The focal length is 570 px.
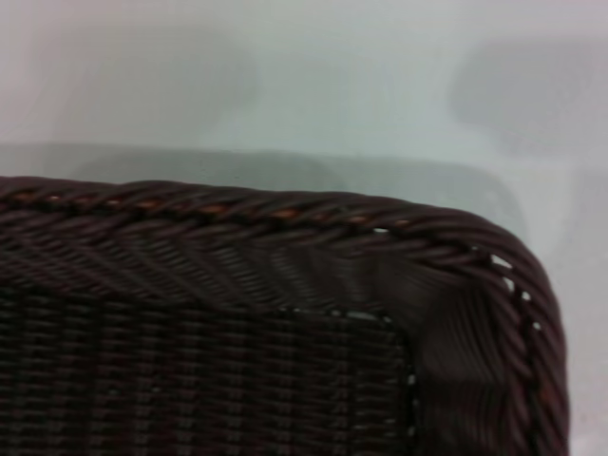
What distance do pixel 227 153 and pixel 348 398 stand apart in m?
0.126

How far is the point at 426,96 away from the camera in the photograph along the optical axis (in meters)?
0.267

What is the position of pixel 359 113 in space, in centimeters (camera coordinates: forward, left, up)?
(26.8, -2.3, 5.4)

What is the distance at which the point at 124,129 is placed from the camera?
27.7 cm

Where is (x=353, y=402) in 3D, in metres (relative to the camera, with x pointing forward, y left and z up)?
(0.259, -0.019, -0.078)

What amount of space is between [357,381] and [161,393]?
88 millimetres

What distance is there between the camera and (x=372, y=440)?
25.6cm

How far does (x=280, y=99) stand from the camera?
272 mm

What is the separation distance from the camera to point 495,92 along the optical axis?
10.39 inches

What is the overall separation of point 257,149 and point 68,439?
15.6 centimetres

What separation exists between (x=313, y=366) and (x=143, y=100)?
14.9cm

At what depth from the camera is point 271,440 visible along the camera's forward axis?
0.843 ft

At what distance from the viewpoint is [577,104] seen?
0.262 metres

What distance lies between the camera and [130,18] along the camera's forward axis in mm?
278
